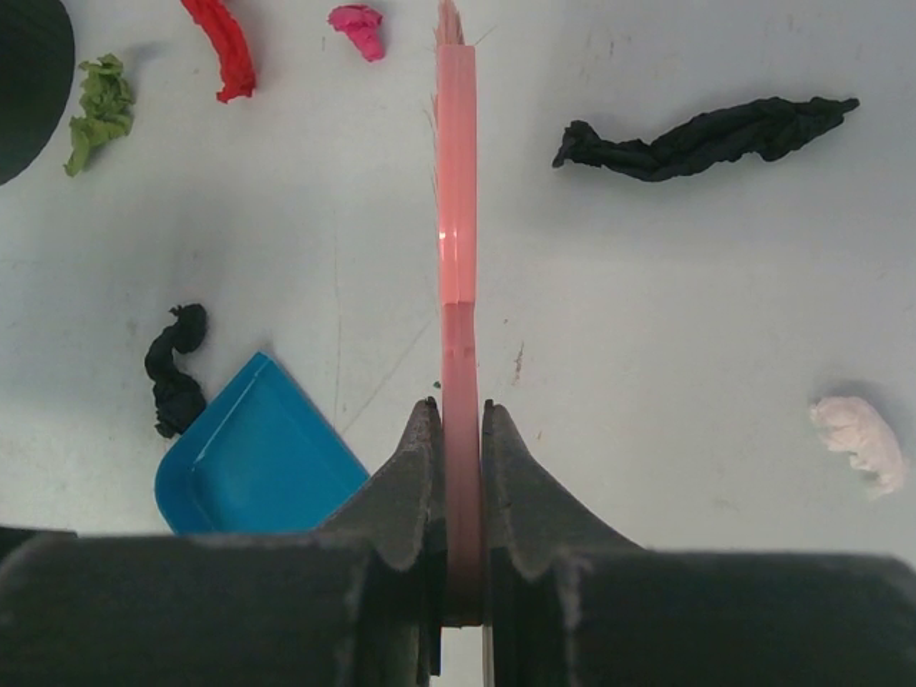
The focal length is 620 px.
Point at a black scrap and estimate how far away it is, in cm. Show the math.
Pixel: (769, 128)
Endpoints: (556, 158), (837, 125)
Size in pixels = sqrt((837 - 556)**2 + (158 - 125)**2) = 283 px
Actual size ~ 13.7 cm
Distance = focal length * actual size / size in pixels = 620 * 13.7 / 283 = 30.0 cm
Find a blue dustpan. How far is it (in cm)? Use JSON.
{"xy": [259, 471], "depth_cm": 38.6}
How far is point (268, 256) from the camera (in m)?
0.40
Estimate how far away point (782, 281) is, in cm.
30.1
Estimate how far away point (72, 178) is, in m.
0.47
